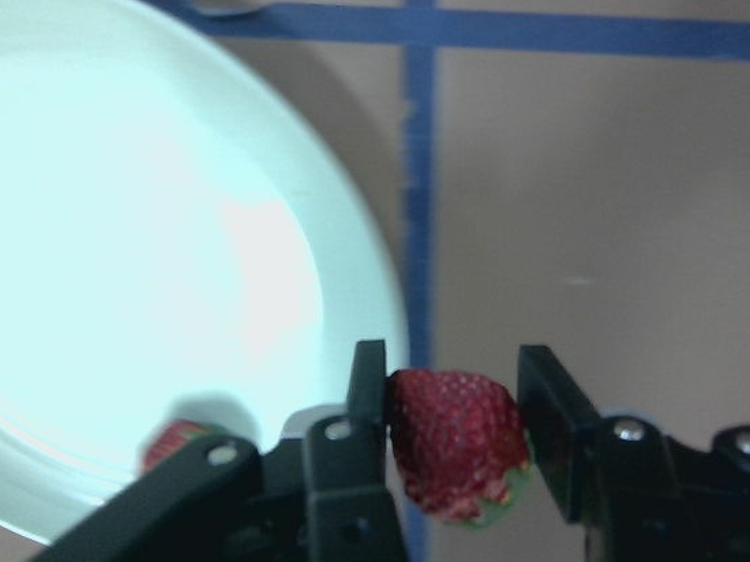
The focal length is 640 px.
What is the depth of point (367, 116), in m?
0.180
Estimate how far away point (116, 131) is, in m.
0.188
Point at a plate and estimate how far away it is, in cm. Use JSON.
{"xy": [175, 254], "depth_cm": 20.3}
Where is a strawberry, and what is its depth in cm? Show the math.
Position in the image: (460, 442)
Edge pixels: (458, 371), (458, 523)
Size in the image = 523 − 371 = 152 px
Real size ≈ 3.1 cm
Depth = focal length × real size ÷ size in the image = 640 × 3.1 ÷ 152 = 13.1 cm
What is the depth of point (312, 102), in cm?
18.1
